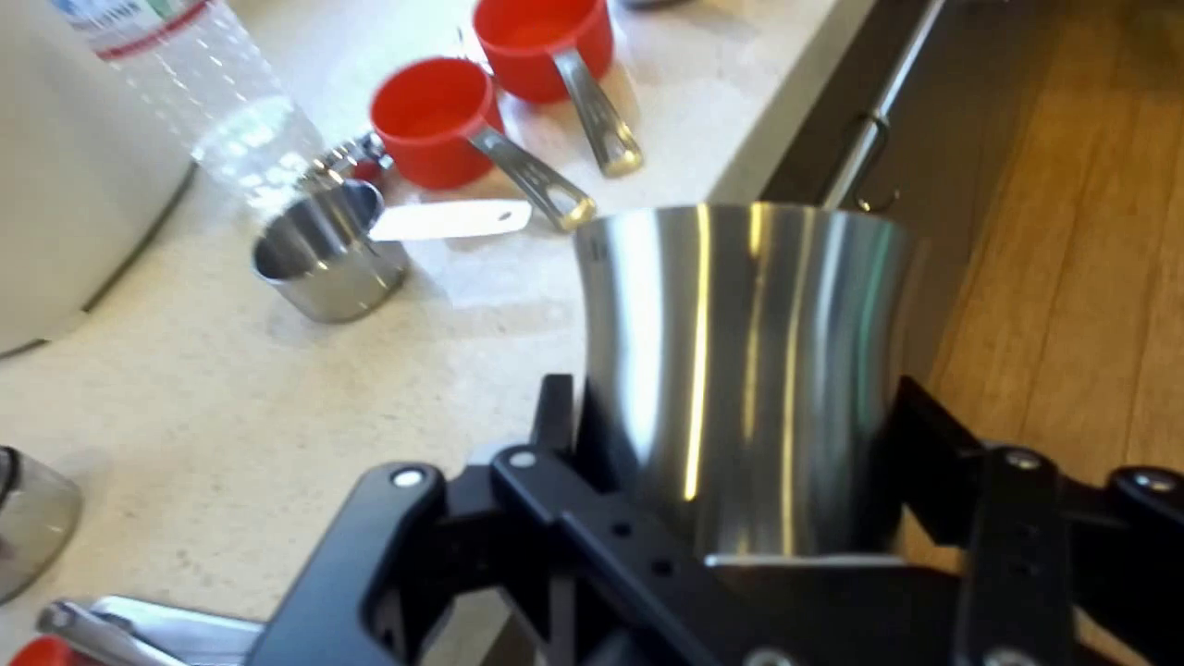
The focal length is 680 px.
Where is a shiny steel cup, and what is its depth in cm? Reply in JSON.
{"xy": [739, 369], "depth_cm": 12.6}
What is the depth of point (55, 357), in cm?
35.4
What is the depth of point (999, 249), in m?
1.256
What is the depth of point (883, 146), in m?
0.395
